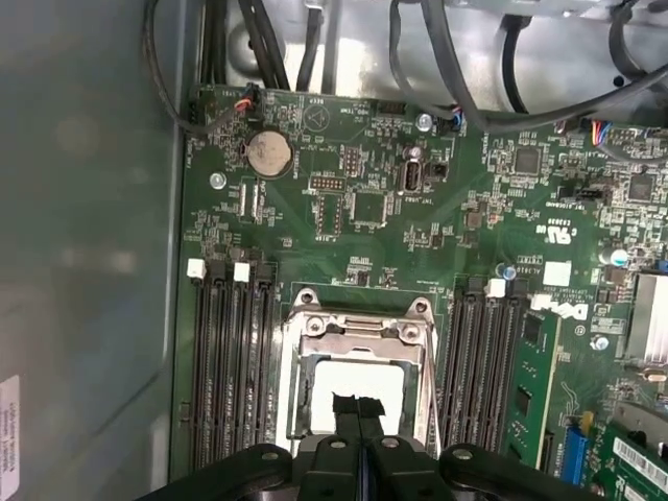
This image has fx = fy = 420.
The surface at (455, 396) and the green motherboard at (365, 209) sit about 105 mm from each other.
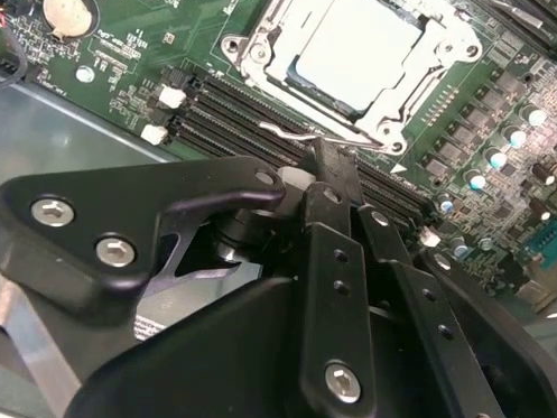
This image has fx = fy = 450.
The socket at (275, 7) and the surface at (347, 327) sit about 154 mm from each other.
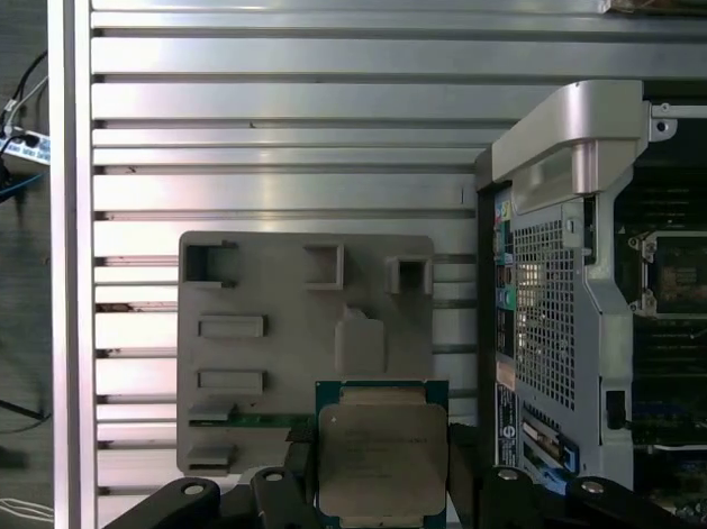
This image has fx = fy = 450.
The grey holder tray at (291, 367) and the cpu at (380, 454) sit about 242 mm from each other.
